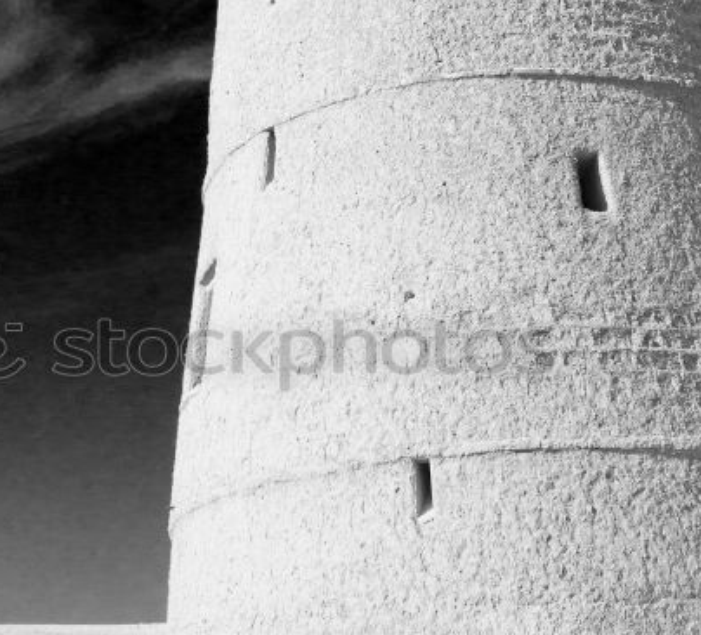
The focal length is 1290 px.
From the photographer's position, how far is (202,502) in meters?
11.5

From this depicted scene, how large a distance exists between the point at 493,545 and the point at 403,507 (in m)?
0.78

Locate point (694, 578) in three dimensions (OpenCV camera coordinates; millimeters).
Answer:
(2589, 1977, 9864)

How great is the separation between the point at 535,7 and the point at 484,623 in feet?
18.2

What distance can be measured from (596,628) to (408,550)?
1509mm

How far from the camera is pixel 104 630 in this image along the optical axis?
14.3 metres

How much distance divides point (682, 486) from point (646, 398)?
750 millimetres

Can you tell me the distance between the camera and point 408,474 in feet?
33.8

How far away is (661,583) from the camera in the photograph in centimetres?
980

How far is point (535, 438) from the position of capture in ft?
33.4

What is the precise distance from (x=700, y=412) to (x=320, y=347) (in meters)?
3.13

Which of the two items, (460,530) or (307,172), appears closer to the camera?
(460,530)

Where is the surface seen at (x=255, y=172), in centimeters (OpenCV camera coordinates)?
(-92, -139, 1236)

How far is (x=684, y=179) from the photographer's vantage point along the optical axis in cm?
1143

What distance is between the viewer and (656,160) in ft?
37.4

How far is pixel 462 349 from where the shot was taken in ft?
34.5

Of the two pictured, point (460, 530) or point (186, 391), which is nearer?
point (460, 530)

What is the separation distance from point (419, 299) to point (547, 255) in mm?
1121

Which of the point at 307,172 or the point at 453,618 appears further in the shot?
the point at 307,172

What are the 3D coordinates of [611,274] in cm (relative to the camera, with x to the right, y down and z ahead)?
(214, -34, 1081)

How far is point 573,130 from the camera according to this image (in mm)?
11358
